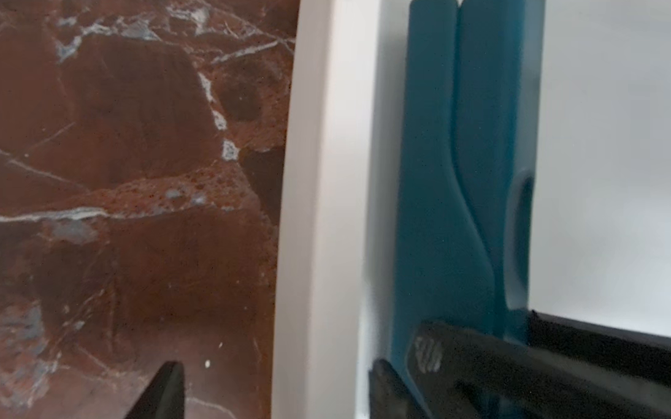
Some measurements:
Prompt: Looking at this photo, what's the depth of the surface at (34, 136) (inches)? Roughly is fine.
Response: 4 inches.

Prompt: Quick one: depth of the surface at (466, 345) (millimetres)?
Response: Around 112 millimetres.

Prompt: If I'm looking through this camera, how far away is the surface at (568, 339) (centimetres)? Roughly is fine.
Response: Approximately 12 centimetres.

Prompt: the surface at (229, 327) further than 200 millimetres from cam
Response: No.

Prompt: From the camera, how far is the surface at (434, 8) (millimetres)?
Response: The camera is 122 millimetres from the surface at (434, 8).

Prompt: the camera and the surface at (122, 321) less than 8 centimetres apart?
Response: No.

